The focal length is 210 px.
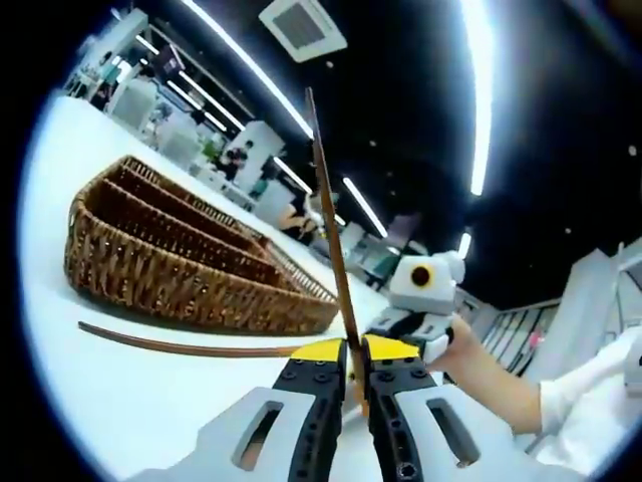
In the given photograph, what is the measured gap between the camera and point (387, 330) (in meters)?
0.191

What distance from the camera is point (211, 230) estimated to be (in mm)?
262

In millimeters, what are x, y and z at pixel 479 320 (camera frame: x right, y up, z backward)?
(3212, -1729, -4065)

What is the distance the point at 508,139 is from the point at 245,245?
2.289 m

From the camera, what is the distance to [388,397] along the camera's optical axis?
5.6cm

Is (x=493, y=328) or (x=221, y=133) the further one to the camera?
(x=493, y=328)

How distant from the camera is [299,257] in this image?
2.868 ft

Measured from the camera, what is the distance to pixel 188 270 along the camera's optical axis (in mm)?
110

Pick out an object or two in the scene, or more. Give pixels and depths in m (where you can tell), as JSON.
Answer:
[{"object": "thin brown chopstick", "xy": [326, 211]}, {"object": "wicker basket", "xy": [181, 286], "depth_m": 0.110}, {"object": "white table", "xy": [130, 402]}]

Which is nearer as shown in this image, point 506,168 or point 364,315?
point 364,315

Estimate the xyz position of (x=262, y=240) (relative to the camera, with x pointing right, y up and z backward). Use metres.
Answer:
(-0.173, 0.015, -0.429)

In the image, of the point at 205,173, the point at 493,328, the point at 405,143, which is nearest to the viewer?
the point at 205,173

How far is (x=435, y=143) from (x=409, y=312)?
2521 millimetres

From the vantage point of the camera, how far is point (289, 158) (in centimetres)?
382.4

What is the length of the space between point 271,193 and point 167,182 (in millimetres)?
1657

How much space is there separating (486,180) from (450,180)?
0.538 metres

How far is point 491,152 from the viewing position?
169.4cm

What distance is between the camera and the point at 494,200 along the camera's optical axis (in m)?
2.246
